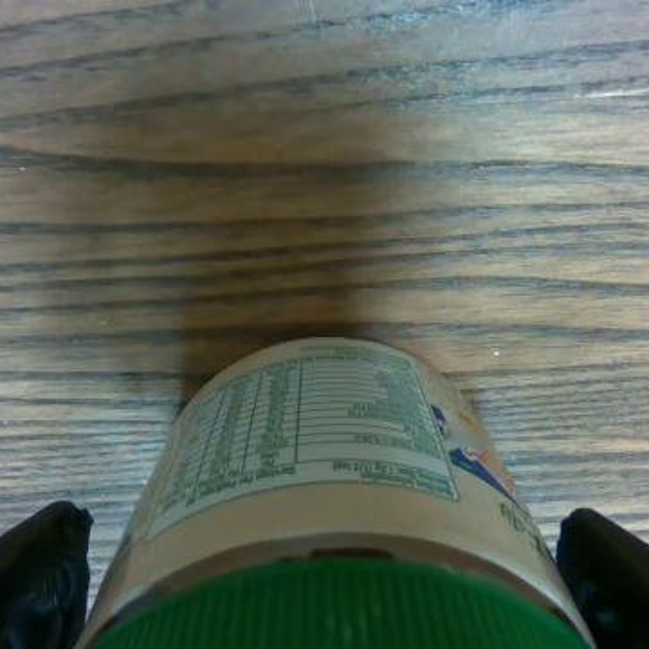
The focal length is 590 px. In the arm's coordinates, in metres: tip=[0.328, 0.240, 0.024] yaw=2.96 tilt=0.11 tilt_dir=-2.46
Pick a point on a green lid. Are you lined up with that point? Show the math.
Green lid: pixel (305, 603)
Going straight down, the gripper lands at: (329, 438)
Error right in the image ≈ -0.005 m
Error up in the image ≈ 0.019 m (measured in the arm's xy plane; from this camera angle, the point appears below the landing spot)
Image right, in the arm's axes = (cos(yaw), sin(yaw)) = (cos(2.96), sin(2.96)) = (-0.984, 0.181)
Image up, in the arm's axes = (-sin(yaw), cos(yaw)) = (-0.181, -0.984)
Move = error right × image right + error up × image up = -0.005 × (-0.984, 0.181) + 0.019 × (-0.181, -0.984) = (0.001, -0.020) m
Goal = tip + move = (0.328, 0.240) + (0.001, -0.020) = (0.329, 0.220) m
Length of the move = √(0.001² + (-0.020)²) = 0.02002 m
Lined up (within 0.02 m)? 0.02002 ≥ 0.02, so no
